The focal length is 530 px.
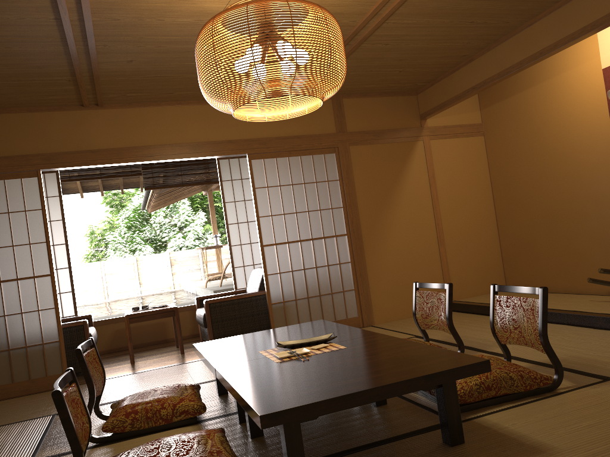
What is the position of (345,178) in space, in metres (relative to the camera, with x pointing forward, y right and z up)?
(5.63, 0.43, 0.65)

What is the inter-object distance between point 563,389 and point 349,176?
3341 millimetres

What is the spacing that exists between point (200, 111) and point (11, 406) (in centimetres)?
306

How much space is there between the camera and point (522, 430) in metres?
2.31

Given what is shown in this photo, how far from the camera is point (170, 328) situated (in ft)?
21.6

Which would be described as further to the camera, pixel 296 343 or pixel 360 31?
pixel 360 31

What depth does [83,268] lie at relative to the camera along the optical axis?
11.9 m

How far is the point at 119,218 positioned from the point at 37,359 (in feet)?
35.7

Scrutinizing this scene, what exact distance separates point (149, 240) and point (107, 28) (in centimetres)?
1387

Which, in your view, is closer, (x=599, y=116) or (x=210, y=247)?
(x=599, y=116)

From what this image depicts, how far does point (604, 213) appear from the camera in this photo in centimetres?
482

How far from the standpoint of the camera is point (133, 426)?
9.71 ft

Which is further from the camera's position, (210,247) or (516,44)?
(210,247)

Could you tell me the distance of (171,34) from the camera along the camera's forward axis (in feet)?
11.9

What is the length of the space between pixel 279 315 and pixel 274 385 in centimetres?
585

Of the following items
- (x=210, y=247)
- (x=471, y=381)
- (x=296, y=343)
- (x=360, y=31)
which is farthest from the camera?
(x=210, y=247)

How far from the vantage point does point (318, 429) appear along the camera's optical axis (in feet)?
8.78

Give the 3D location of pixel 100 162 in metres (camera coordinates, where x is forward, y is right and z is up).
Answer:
(4.85, -1.88, 0.70)

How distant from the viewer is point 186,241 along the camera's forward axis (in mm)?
16421

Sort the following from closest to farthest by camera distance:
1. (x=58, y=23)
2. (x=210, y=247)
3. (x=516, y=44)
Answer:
(x=58, y=23) → (x=516, y=44) → (x=210, y=247)

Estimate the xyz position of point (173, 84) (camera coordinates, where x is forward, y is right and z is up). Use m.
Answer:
(4.63, -1.16, 1.35)

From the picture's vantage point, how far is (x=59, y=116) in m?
4.77

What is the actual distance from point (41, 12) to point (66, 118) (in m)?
1.83
